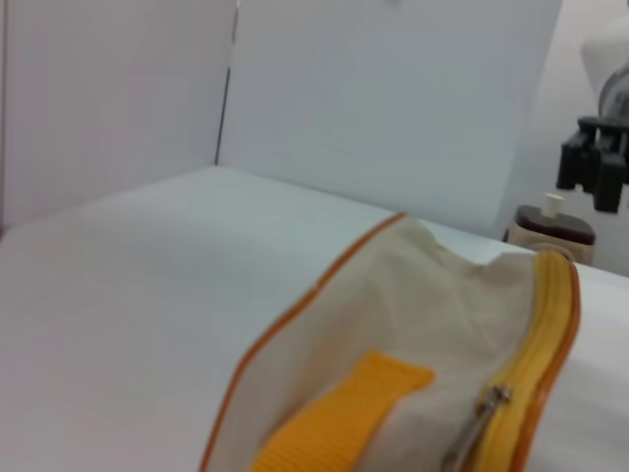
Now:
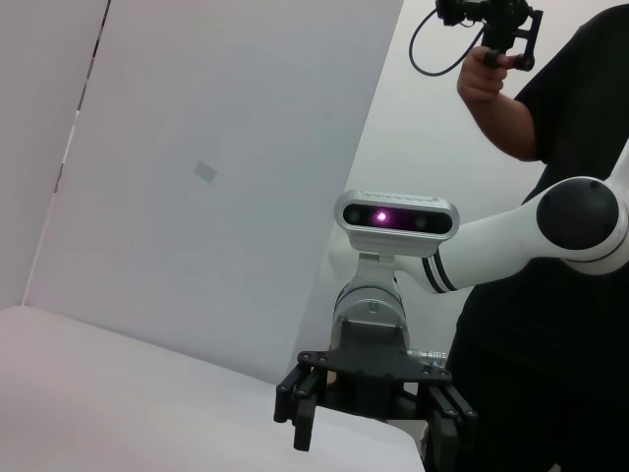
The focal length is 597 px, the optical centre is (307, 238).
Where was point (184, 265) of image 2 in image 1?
[373, 111]
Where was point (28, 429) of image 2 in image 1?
[242, 272]
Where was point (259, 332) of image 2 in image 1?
[462, 180]
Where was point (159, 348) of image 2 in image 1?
[353, 202]
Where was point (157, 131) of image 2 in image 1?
out of view
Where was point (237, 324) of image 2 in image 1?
[435, 172]
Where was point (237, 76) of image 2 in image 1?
out of view
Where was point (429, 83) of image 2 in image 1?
out of view
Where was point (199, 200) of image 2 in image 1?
[385, 32]
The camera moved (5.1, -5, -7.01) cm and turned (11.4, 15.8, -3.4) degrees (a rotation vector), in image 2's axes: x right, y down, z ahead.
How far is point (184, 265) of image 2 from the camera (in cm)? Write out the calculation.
Same point in image 1: (373, 111)
Lens distortion: small
Corrected for the turn = (373, 111) rotated by (-11.4, -15.8, 3.4) degrees = (211, 231)
Shift in y = 231 - 265 = -34 px
Pixels from centre = 231 - 238 = -7 px
Depth = (focal length × move down - pixels from centre × move ahead) / shift = (597 × (-5) - (-7) × (-7.01)) / (-34) = (-2985 - 49.07) / (-34) = -3034.07 / (-34) = 89.2 cm
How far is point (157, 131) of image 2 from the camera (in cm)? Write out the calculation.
Same point in image 1: out of view, so can't triangulate
Depth by eye ≈ 87.8 cm
